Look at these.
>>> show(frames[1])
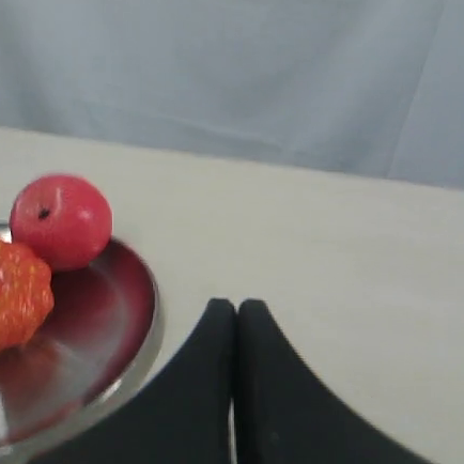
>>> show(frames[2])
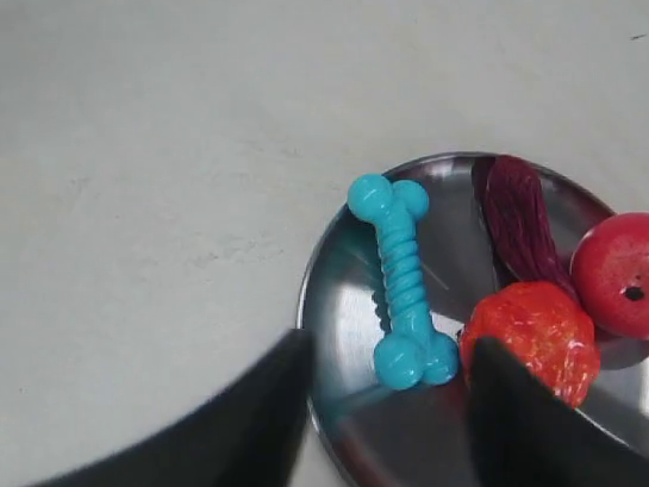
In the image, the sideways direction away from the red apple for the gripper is left.
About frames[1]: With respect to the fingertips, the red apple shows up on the left side of the frame.
